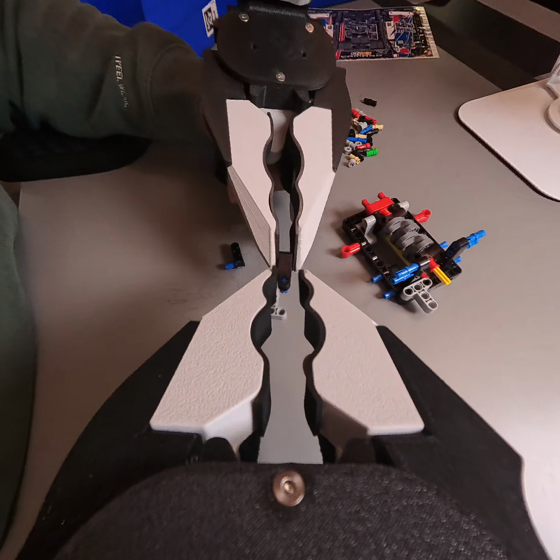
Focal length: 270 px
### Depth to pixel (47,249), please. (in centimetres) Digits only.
26.8

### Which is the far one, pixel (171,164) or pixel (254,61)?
pixel (171,164)

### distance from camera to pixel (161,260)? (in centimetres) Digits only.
24.9

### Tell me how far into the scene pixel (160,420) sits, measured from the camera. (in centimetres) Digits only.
6.4

